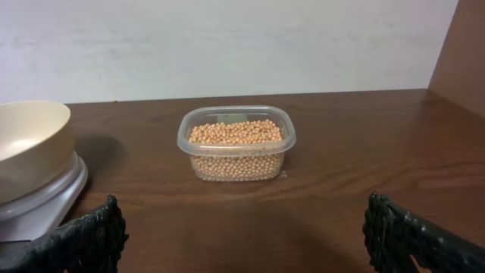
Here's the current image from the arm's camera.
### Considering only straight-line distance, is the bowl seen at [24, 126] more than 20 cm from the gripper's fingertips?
Yep.

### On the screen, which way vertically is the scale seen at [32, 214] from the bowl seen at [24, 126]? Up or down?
Down.

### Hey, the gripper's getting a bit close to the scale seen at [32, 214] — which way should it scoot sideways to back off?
Right.

